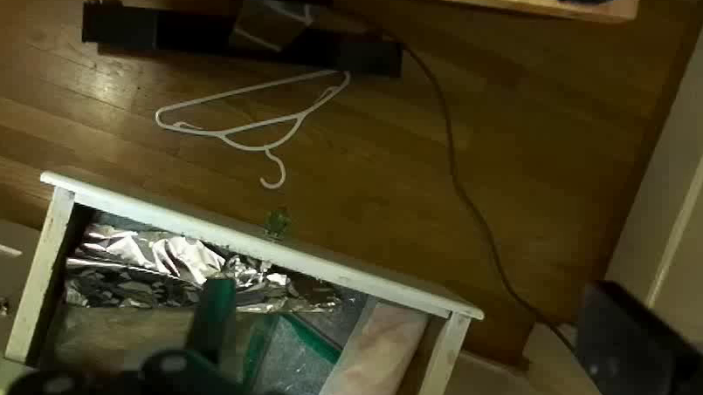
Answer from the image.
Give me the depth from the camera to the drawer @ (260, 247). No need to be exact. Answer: 62 cm
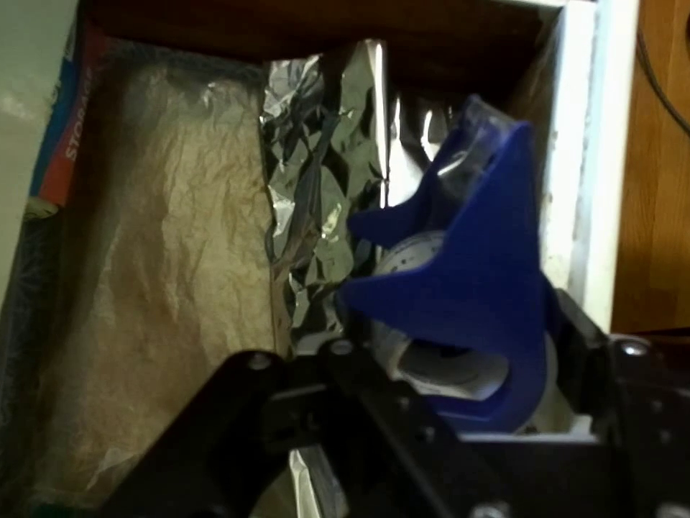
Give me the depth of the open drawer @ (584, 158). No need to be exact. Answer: 18 cm
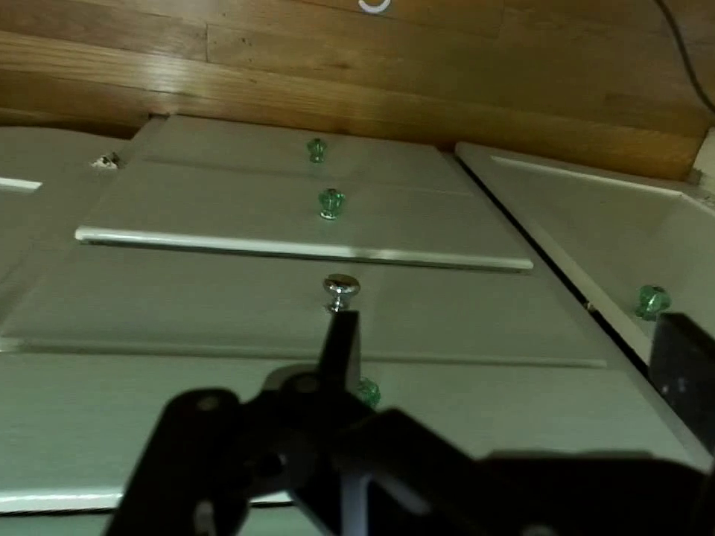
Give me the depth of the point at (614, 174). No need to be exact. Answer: 102 cm
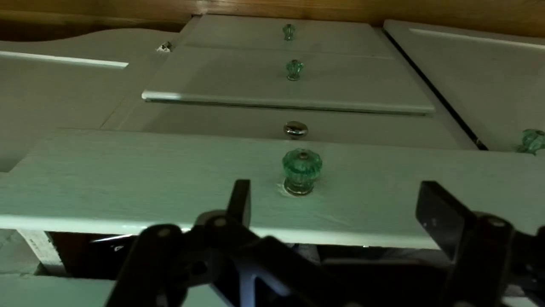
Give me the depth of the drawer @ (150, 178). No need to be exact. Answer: 25 cm
